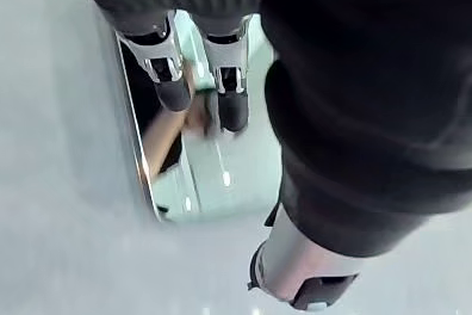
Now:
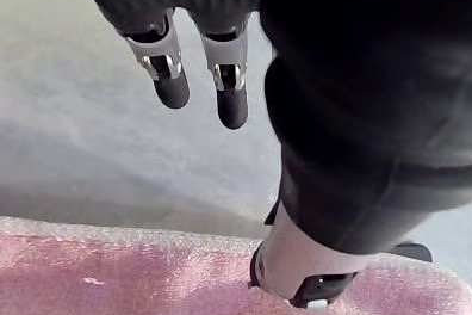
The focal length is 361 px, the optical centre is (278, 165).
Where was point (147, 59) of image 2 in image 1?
on the gripper
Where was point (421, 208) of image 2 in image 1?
on the gripper
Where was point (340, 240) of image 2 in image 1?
on the gripper
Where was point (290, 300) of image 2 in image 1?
on the gripper
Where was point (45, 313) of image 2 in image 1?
out of view
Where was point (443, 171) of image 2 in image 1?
on the gripper
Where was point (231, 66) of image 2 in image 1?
on the gripper
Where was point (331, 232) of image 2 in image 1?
on the gripper
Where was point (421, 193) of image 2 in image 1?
on the gripper
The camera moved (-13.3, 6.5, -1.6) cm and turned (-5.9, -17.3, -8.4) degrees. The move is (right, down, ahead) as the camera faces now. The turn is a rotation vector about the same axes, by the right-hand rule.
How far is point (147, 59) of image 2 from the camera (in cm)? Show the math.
Same point in image 1: it moves with the camera, so can't triangulate
Depth by eye ≈ 13.1 cm
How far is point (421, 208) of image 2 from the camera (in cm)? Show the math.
Same point in image 1: it moves with the camera, so can't triangulate
Depth by eye ≈ 6.4 cm
